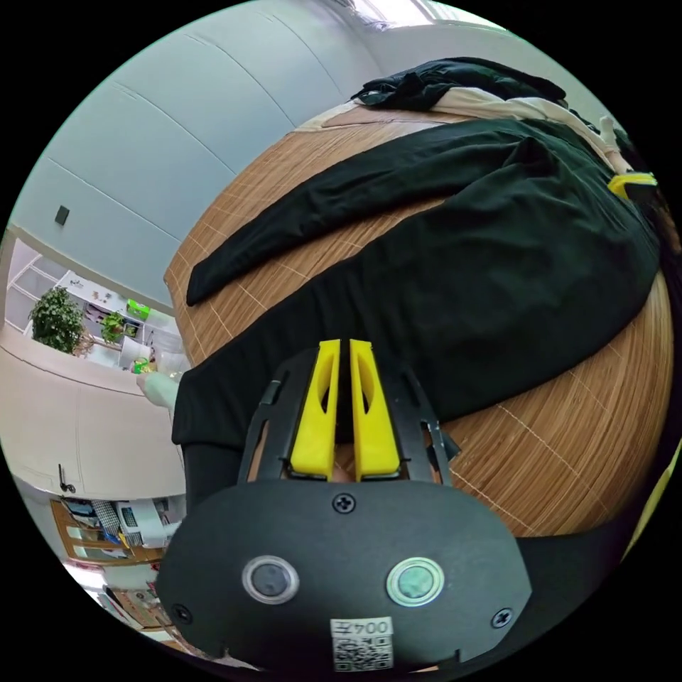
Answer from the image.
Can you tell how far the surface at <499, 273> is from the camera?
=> The surface at <499, 273> sits about 17.6 cm away.
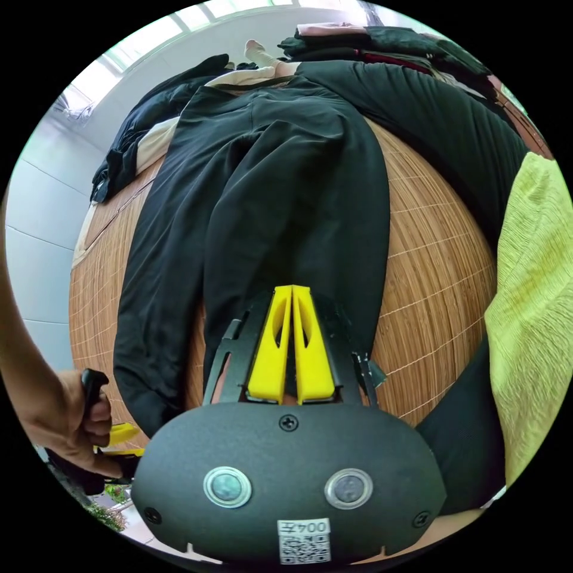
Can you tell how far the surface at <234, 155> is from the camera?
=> The surface at <234, 155> sits about 24.7 cm away.
